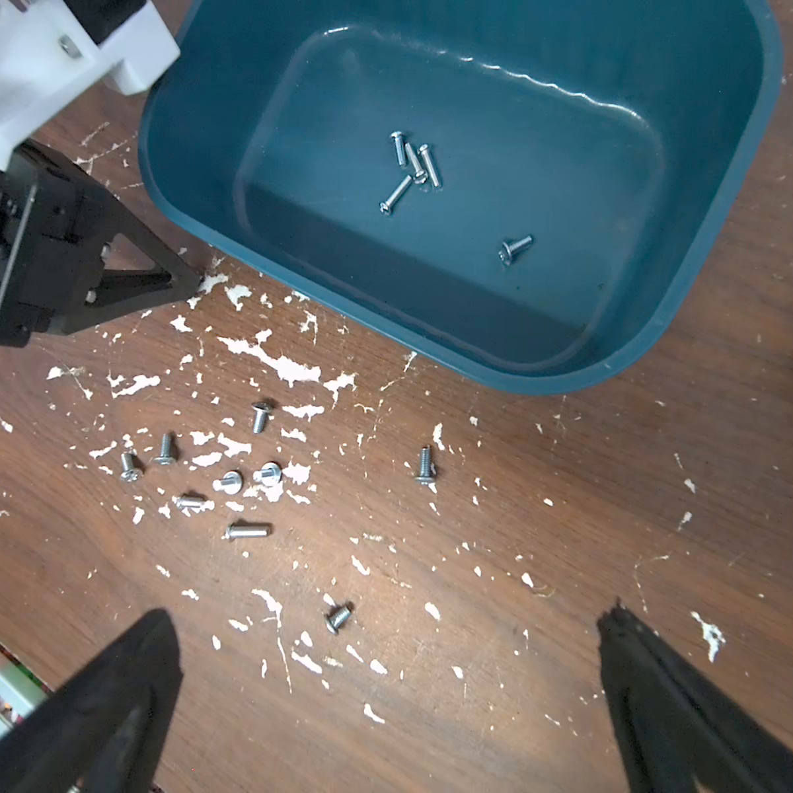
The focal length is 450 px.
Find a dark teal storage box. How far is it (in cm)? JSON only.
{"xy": [431, 322], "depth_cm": 23.1}
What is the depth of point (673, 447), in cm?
20.1
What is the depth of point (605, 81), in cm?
21.7
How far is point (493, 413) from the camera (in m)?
0.222
